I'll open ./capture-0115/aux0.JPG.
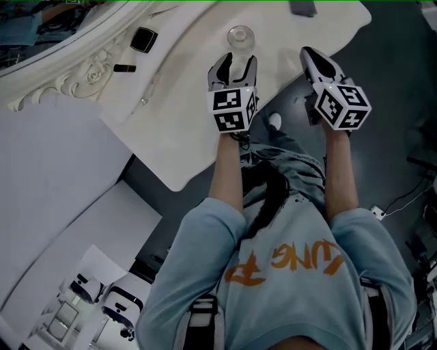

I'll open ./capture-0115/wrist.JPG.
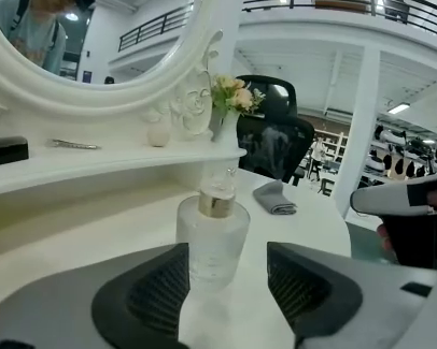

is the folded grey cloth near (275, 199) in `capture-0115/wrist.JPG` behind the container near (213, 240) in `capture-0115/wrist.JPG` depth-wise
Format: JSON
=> {"result": true}
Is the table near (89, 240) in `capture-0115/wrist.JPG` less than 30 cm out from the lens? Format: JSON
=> {"result": true}
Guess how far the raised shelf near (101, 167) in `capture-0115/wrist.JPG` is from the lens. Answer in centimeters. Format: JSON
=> {"result_cm": 16.4}
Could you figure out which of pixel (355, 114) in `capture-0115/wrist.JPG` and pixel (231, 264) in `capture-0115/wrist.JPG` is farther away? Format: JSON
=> {"result": "pixel (355, 114) in `capture-0115/wrist.JPG`"}
